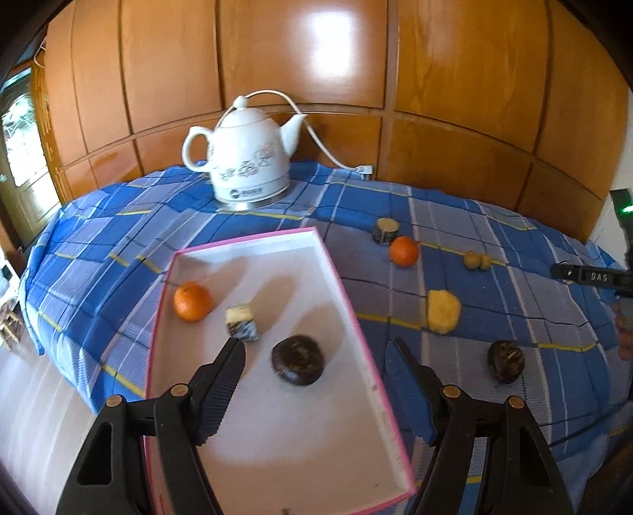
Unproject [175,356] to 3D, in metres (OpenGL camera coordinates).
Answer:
(-0.137, -0.079, -0.202)

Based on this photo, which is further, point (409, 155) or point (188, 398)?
point (409, 155)

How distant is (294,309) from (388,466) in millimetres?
174

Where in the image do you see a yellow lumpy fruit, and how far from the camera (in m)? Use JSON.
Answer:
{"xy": [444, 311], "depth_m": 0.222}

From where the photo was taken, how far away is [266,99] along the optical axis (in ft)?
1.422

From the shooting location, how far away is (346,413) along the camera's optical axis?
0.565 feet

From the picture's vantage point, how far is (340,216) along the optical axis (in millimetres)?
375

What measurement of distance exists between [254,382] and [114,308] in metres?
0.208

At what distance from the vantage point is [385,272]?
0.957ft

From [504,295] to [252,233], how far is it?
380mm

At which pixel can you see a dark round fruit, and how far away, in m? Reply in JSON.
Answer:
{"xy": [505, 360], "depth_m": 0.174}

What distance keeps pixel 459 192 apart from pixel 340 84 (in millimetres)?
365

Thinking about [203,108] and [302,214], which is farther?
[203,108]

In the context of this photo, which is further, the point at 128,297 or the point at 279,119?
the point at 279,119

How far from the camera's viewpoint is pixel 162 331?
204 mm

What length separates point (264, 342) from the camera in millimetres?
220

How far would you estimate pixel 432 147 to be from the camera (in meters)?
0.435

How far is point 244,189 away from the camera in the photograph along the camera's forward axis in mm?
378

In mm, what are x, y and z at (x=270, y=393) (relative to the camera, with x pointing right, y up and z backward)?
(-37, -97, -185)

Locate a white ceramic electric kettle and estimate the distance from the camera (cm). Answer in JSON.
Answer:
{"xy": [247, 159], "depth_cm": 34.4}
